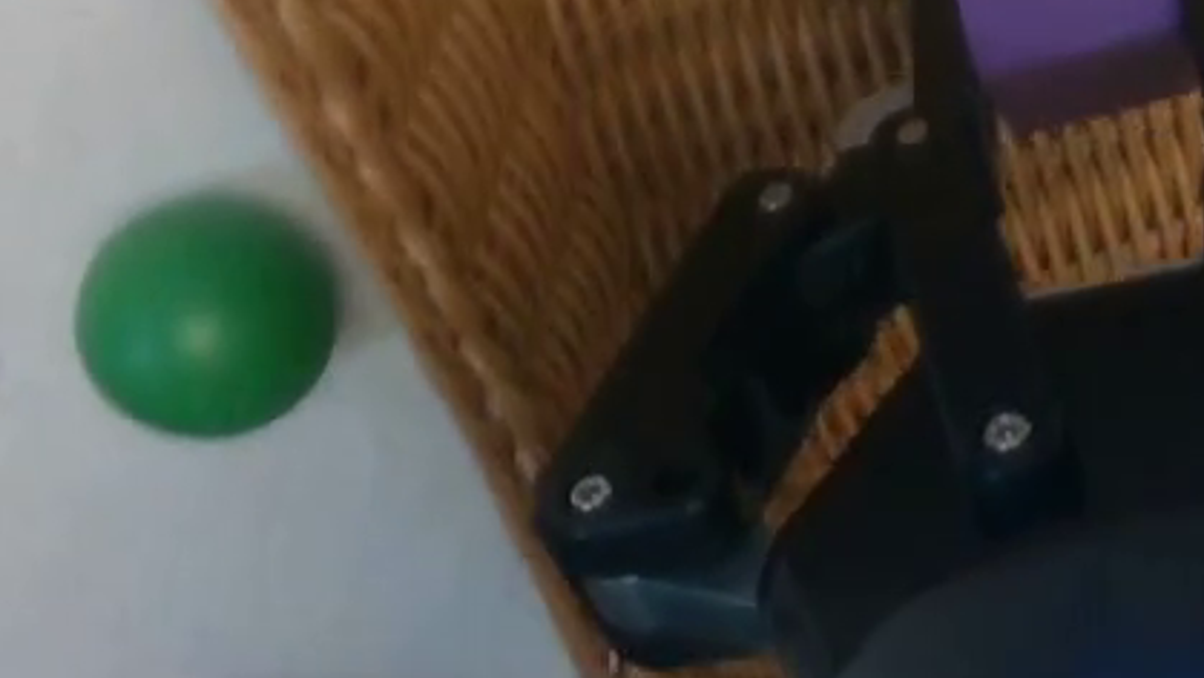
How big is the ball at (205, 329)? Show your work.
True span: about 4.5 cm
Opposite edges: (185, 434), (233, 194)
Span in pixels = sqrt((233 - 185)^2 + (434 - 194)^2) = 245 px
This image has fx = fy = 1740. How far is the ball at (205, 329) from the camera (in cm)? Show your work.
Depth = focal length * true span / span in pixels = 1740 * 4.5 / 245 = 32.0 cm
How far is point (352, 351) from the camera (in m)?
0.358
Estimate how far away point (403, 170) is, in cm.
26.2
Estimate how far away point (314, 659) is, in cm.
40.9
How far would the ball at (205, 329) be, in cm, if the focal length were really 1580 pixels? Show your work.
Depth = focal length * true span / span in pixels = 1580 * 4.5 / 245 = 29.0 cm
